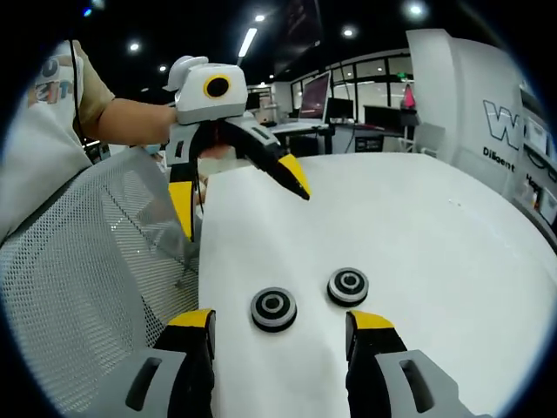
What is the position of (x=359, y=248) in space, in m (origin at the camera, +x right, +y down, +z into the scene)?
(0.107, 0.039, 0.234)

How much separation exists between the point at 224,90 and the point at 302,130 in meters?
0.54

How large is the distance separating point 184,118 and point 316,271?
0.735 feet

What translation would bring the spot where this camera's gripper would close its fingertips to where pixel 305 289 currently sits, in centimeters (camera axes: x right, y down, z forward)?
(2.3, 1.3, 6.2)

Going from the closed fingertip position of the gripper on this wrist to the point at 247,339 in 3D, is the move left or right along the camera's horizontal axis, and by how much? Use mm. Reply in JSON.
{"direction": "left", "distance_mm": 35}

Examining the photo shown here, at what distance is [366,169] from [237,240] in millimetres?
451

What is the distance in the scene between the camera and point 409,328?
0.414 ft

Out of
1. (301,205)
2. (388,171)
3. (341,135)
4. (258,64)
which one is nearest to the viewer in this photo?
(301,205)

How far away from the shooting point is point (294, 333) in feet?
0.48

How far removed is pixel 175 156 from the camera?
149 millimetres

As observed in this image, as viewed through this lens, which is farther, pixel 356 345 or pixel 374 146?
pixel 374 146

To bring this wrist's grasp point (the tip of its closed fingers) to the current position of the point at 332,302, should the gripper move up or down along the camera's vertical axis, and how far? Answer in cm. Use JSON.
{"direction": "down", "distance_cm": 2.2}

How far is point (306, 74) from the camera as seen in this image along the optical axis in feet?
11.46

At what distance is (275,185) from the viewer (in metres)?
0.43

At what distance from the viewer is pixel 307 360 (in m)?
0.12

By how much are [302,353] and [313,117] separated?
2.637ft

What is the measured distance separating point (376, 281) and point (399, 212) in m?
0.18

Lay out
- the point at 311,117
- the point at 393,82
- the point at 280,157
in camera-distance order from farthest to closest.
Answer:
the point at 393,82
the point at 311,117
the point at 280,157

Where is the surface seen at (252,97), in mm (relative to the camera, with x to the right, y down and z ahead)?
(-508, -2225, 2788)

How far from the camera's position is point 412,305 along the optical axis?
0.485ft

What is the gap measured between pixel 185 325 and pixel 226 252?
16.8cm

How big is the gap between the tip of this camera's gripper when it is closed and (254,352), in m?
0.06

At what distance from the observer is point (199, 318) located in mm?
87

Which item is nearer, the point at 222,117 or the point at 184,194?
the point at 184,194

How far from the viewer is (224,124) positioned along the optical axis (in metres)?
0.18

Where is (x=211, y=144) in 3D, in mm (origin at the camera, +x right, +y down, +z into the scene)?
(-85, -93, 204)

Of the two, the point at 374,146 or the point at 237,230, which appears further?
the point at 374,146
